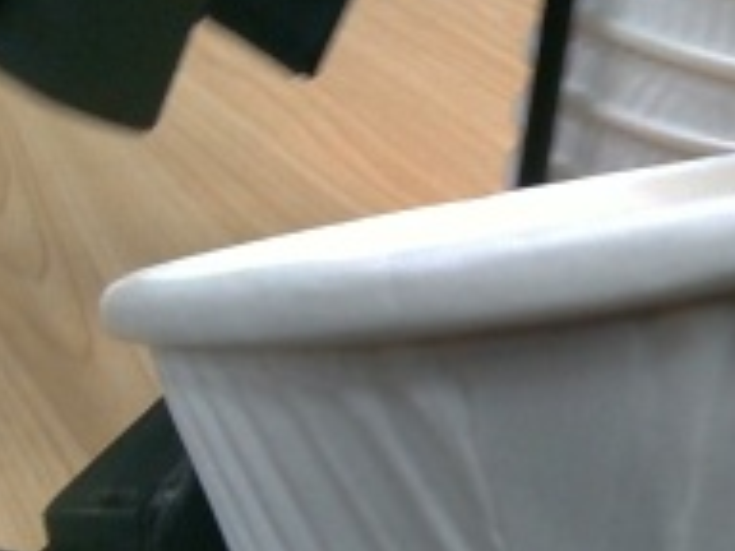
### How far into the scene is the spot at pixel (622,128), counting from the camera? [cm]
15.0 centimetres.

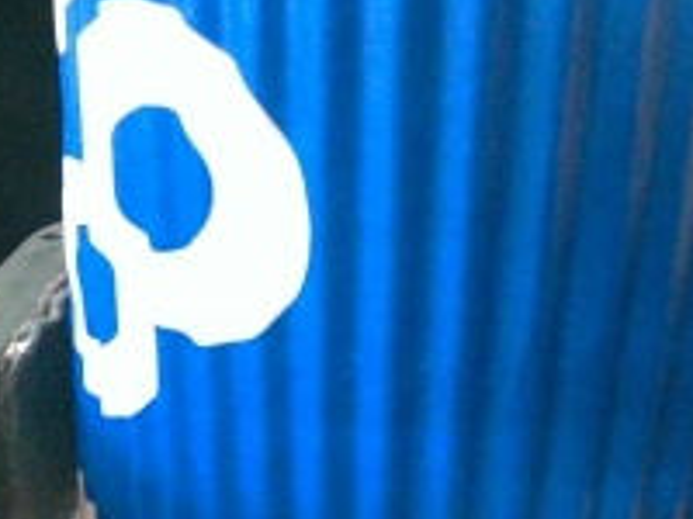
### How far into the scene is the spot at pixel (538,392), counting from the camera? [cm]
5.5 centimetres.

